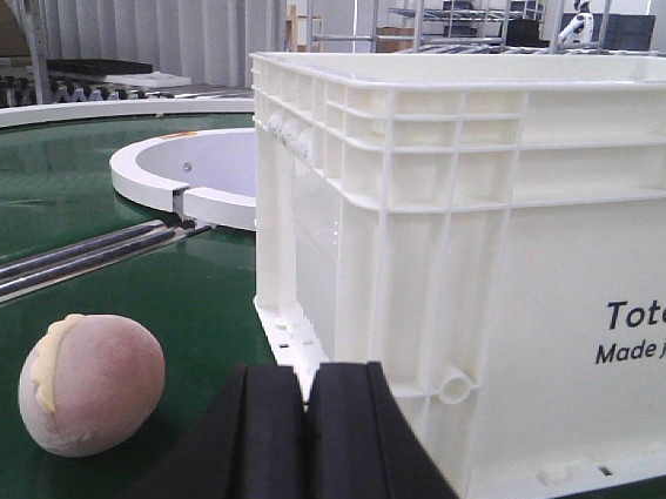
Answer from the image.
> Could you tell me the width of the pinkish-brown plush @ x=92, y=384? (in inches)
3.1 in wide.
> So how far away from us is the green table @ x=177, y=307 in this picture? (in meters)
Depth: 0.532 m.
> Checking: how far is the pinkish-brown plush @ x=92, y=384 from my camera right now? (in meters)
Roughly 0.316 m from the viewpoint.
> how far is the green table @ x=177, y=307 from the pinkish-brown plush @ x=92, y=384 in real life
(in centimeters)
Best guess: 21.7 cm.
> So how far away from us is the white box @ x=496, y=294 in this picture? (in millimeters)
It's roughly 257 mm from the lens.
